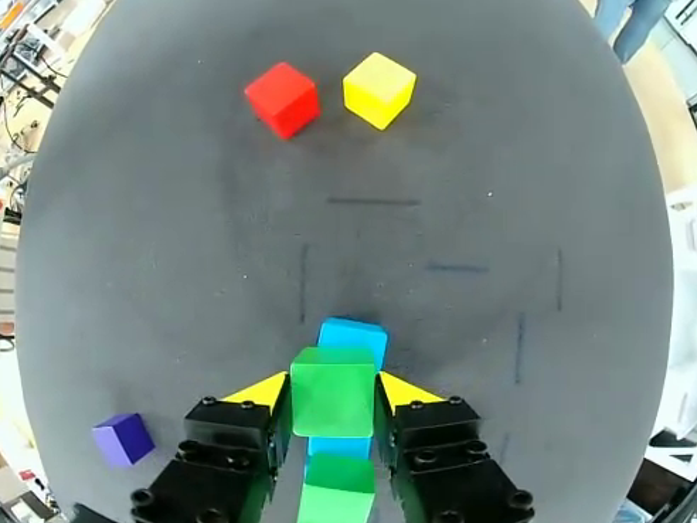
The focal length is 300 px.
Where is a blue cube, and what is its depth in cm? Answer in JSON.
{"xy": [339, 330], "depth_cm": 13.0}
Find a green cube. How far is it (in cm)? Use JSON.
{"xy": [332, 380], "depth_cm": 9.7}
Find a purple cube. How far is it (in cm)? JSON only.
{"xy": [122, 437], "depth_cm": 13.0}
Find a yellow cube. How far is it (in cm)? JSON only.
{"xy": [380, 82], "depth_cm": 14.0}
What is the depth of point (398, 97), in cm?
14.5
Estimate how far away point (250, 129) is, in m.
0.170
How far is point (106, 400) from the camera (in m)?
0.158
